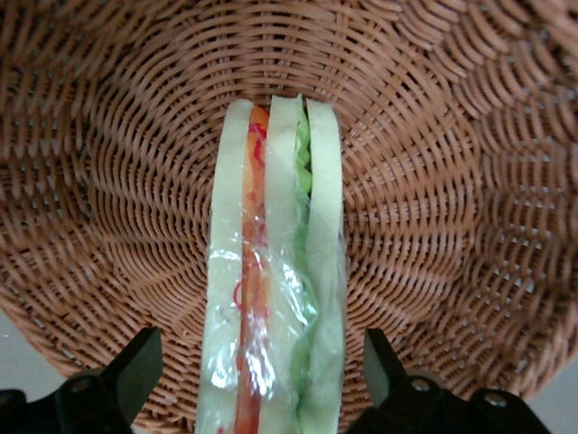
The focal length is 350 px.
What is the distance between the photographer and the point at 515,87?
0.428ft

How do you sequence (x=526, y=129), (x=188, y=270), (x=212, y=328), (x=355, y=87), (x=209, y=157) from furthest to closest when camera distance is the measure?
(x=188, y=270)
(x=209, y=157)
(x=355, y=87)
(x=526, y=129)
(x=212, y=328)

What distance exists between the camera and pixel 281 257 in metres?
0.122

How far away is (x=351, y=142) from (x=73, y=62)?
5.24 inches

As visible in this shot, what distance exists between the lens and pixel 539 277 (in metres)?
0.154

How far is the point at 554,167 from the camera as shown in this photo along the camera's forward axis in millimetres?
135

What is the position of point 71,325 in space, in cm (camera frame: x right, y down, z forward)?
(-12.9, 6.1, 20.4)

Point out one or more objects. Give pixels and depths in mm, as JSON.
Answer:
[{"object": "sandwich", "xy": [272, 271], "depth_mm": 120}]

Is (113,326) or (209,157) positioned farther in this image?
(113,326)

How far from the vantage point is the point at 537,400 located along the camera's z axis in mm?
237

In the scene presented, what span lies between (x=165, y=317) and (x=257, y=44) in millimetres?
175

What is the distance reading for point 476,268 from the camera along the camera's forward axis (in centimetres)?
18.2

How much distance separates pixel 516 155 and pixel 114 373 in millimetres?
176

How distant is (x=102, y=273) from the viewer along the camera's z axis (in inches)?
8.56

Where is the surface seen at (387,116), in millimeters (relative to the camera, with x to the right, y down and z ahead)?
(45, -49, 162)

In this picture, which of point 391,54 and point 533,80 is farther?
point 391,54

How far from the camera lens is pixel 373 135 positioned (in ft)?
0.543

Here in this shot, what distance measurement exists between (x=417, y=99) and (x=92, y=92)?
15.7 cm
